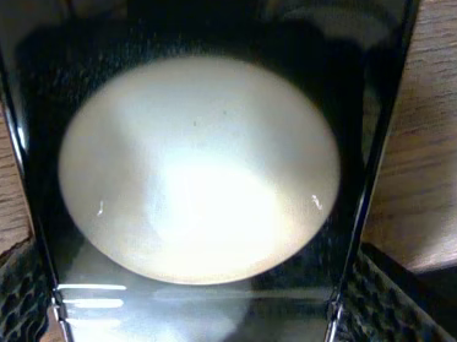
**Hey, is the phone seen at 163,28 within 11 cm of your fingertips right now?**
yes

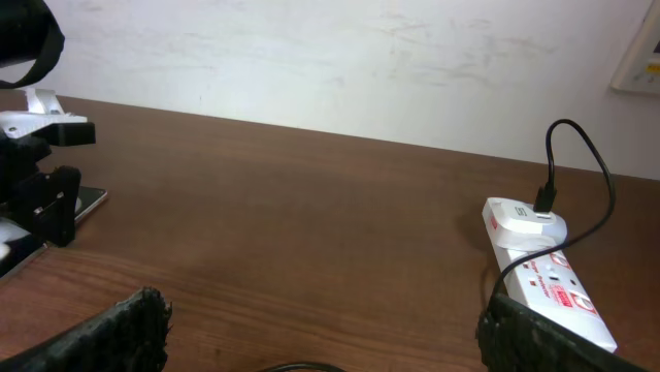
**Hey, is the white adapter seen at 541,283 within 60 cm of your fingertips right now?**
yes

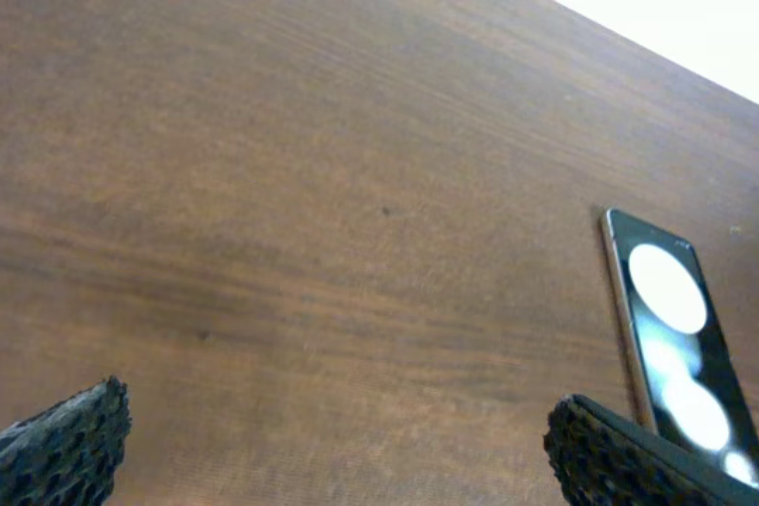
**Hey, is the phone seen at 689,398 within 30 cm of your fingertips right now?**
yes

